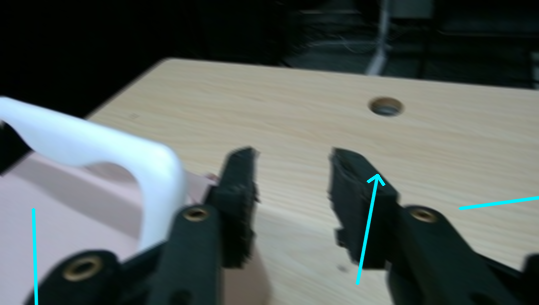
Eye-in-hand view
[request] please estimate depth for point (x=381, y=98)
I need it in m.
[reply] 0.447m
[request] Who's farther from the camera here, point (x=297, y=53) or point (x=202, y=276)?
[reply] Point (x=297, y=53)
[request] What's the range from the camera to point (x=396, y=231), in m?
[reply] 0.071m
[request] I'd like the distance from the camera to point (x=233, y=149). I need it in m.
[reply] 0.416m
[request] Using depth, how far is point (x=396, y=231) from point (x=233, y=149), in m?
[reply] 0.357m
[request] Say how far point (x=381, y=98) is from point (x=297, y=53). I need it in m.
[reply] 1.551m
